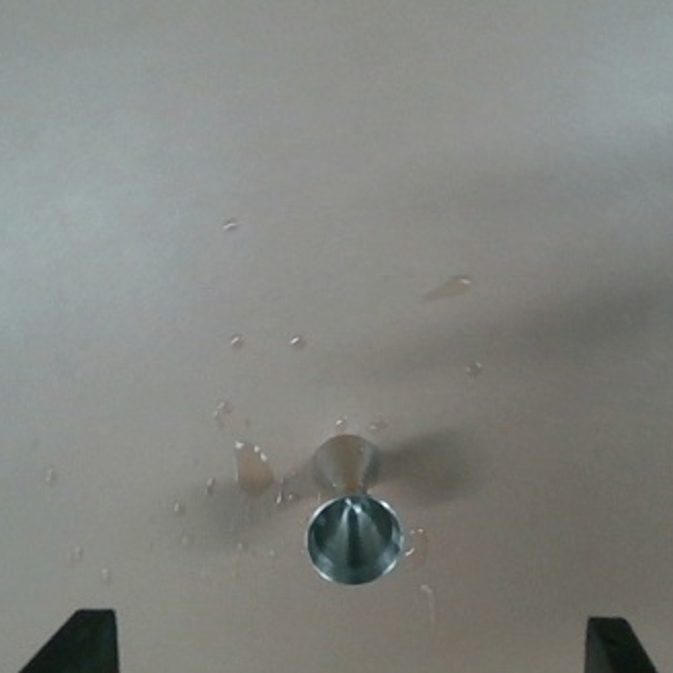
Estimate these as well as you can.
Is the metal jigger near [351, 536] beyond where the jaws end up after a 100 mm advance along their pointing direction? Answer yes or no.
Yes.

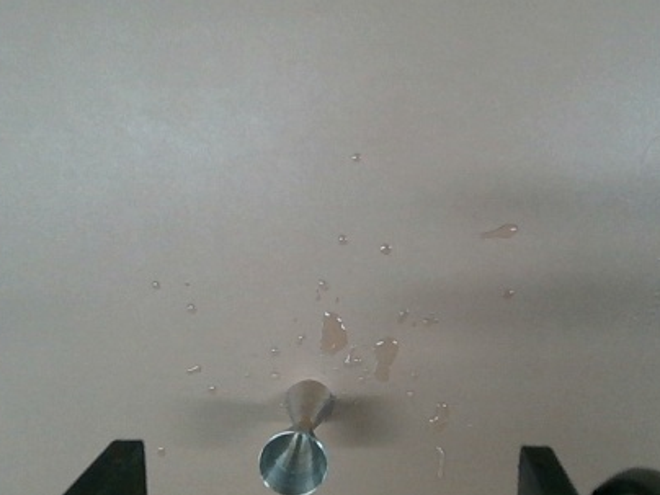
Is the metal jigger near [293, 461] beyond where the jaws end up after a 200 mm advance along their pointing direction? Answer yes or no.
Yes.

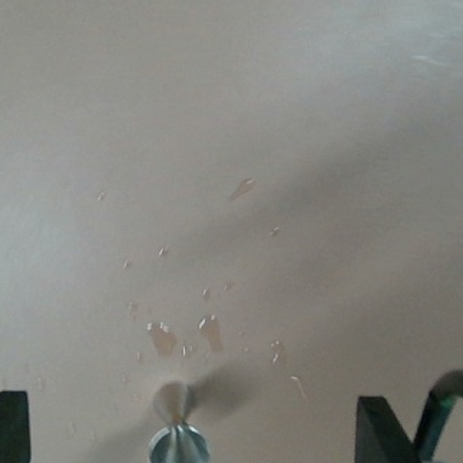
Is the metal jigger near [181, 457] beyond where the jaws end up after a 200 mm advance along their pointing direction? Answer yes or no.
Yes.

